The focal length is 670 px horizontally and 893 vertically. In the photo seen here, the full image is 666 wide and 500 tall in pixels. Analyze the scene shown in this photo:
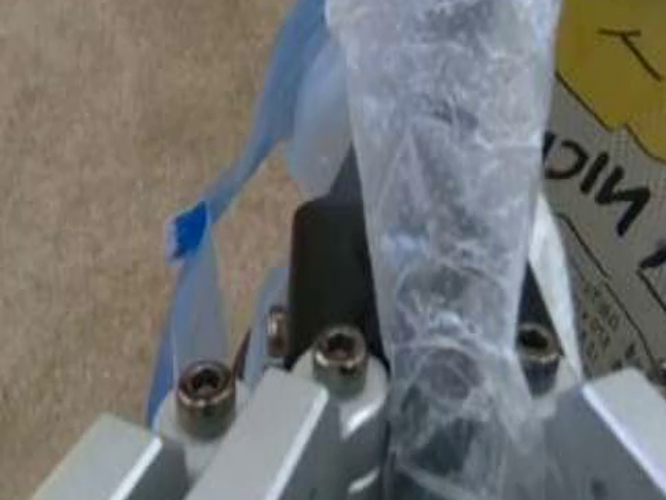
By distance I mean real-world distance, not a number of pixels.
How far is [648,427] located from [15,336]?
0.47 m

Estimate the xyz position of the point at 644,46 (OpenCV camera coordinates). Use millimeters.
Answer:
(96, -47, 203)

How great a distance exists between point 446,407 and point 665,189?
175 mm

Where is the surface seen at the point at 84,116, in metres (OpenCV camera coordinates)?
(-0.210, -0.086, 0.569)

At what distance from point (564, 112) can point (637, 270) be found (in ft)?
0.20

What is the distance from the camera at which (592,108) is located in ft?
0.75

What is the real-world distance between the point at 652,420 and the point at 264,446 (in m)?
0.05

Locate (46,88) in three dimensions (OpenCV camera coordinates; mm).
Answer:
(-249, -106, 580)

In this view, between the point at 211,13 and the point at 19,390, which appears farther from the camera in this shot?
the point at 211,13

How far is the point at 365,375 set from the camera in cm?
10.0

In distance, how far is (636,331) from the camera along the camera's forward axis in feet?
0.88

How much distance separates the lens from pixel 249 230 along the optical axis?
0.52m

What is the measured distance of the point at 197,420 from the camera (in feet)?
0.31

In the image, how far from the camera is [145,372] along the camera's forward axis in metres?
0.46

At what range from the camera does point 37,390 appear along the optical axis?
0.45 m

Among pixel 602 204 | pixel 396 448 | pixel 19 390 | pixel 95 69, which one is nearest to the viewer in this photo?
pixel 396 448

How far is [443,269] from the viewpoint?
0.323 feet

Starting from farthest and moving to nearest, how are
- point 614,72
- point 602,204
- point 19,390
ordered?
1. point 19,390
2. point 602,204
3. point 614,72

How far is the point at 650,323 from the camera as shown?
26.4 centimetres

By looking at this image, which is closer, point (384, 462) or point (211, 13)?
point (384, 462)

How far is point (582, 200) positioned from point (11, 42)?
53.7cm

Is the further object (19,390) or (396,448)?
(19,390)

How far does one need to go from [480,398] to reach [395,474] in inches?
0.59
